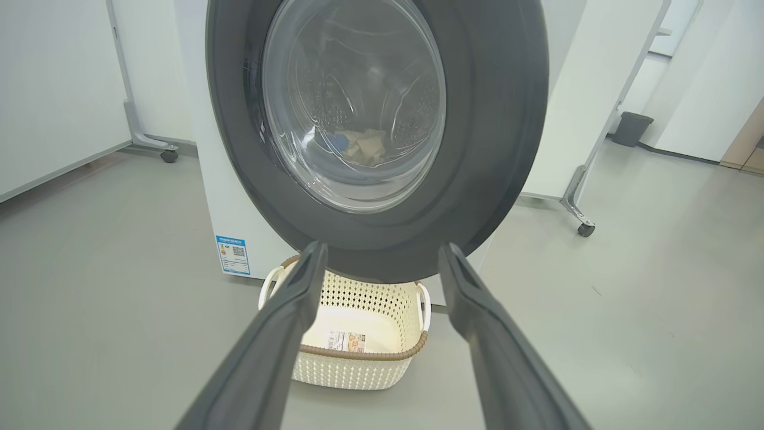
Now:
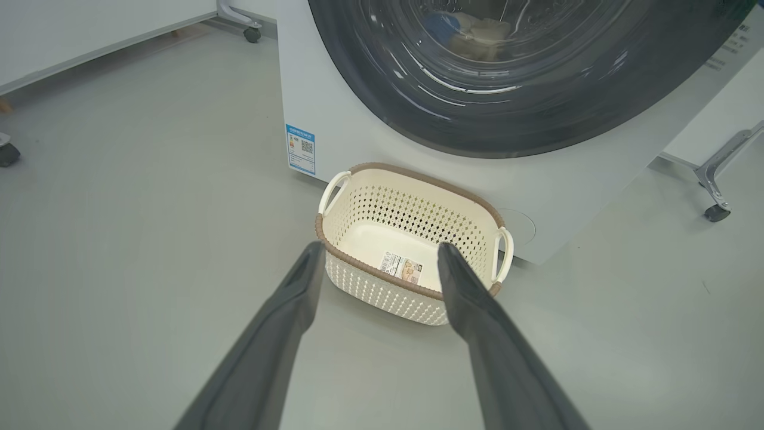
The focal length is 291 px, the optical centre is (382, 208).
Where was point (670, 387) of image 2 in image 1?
[589, 381]
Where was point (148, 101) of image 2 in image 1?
[64, 237]
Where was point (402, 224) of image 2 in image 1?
[339, 302]
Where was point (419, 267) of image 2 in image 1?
[363, 338]
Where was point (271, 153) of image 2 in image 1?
[203, 264]
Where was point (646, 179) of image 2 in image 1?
[528, 216]
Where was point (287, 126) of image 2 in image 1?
[217, 237]
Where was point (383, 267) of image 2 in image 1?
[330, 346]
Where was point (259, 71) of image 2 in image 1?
[181, 189]
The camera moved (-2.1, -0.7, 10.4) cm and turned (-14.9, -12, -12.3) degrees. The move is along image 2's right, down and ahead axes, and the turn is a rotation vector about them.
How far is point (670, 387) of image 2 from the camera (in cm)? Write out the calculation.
Same point in image 1: (589, 381)
Lens distortion: too large to triangulate
Depth ≈ 49.7 cm
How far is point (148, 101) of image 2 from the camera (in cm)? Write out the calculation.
Same point in image 1: (64, 237)
Lens distortion: too large to triangulate
Depth ≈ 79.9 cm
